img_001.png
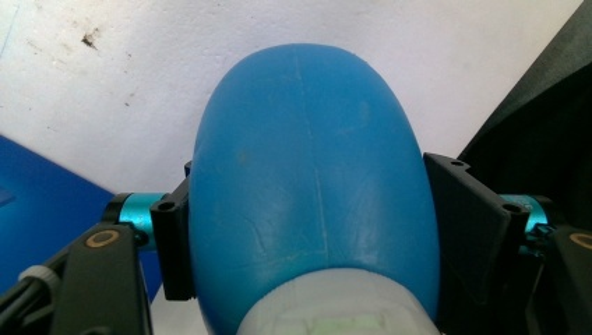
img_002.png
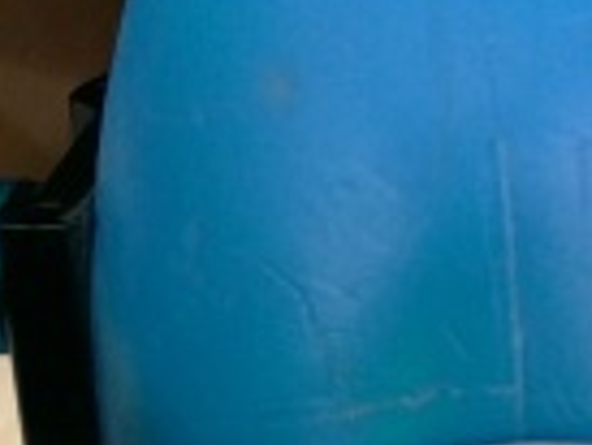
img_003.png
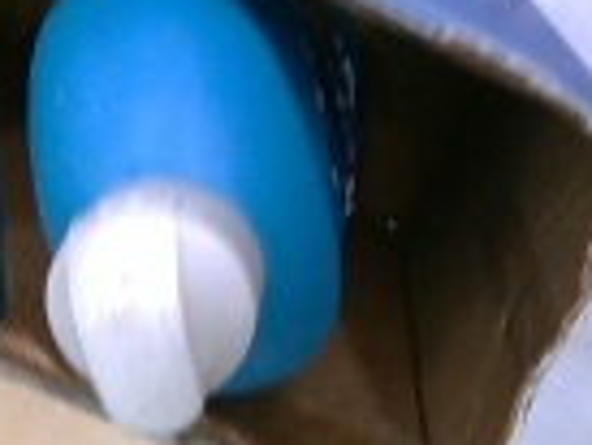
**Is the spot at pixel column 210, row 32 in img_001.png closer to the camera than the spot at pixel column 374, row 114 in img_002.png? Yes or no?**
no

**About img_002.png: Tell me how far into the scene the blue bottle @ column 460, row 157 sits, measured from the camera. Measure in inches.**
2.7 in

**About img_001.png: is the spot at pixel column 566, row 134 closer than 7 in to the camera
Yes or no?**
no

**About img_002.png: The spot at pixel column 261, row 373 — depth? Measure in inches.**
2.8 in

